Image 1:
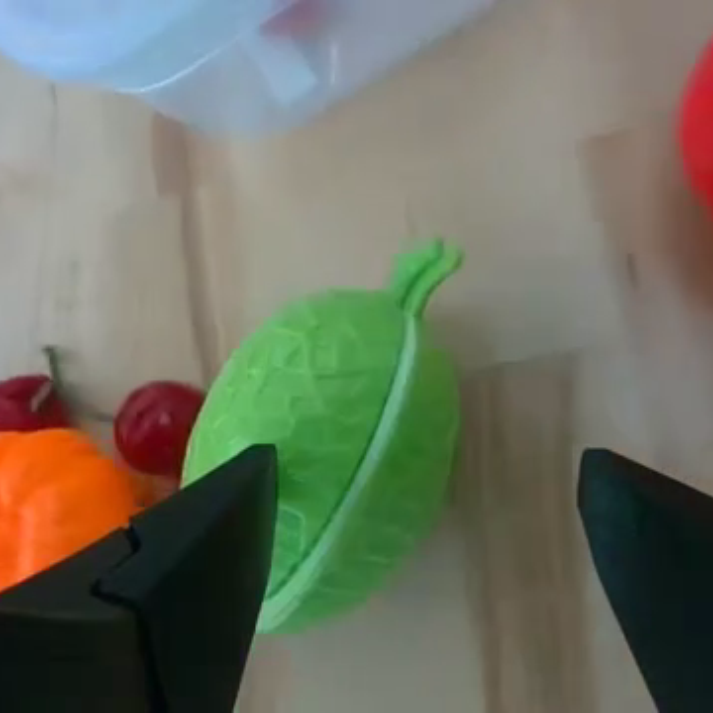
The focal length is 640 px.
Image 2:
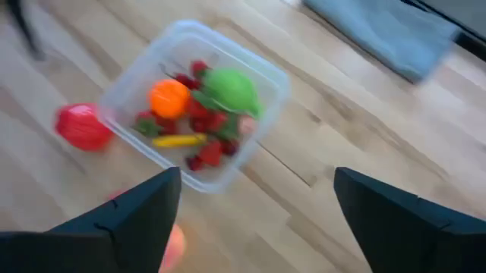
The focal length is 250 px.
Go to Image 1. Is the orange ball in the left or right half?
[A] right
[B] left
[B]
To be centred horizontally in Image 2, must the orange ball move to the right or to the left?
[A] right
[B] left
[A]
